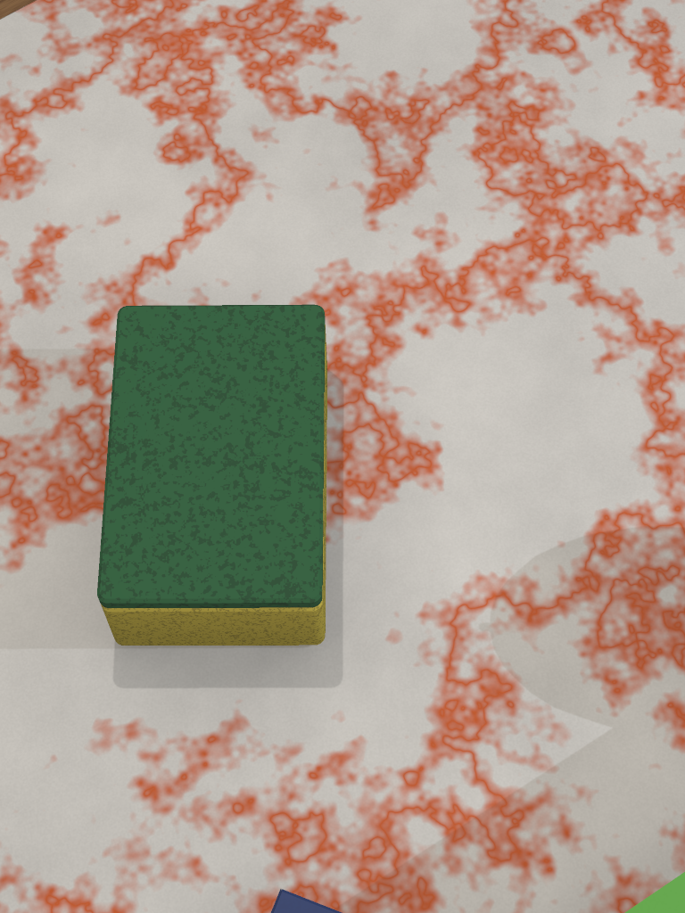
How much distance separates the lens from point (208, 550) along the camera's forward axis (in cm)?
50.0

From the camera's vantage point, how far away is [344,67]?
0.628 m

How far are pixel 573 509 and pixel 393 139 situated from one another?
0.521 ft

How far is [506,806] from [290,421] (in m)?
0.133

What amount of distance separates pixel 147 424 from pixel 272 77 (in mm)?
174

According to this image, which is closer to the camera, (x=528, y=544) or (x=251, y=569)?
(x=251, y=569)

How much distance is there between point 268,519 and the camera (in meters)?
0.504

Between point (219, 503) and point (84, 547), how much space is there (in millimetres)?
61

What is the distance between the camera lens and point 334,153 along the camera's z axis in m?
0.611

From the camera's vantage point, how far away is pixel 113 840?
0.501 m

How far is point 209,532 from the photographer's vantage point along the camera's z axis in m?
0.502

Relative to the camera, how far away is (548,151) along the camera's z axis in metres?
0.610

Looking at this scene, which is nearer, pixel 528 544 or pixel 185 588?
pixel 185 588

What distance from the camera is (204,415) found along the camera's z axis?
20.45 inches

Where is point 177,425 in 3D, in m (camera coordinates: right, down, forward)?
(-0.051, -0.009, 0.518)

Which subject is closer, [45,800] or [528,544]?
[45,800]

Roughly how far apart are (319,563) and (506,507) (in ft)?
0.260

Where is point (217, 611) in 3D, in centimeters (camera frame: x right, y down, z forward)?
(-3.7, 4.6, 49.9)

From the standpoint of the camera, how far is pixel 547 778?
0.507 meters

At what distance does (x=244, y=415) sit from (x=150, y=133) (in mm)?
149

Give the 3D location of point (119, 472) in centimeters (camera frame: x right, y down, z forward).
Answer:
(-6.8, 0.5, 51.1)
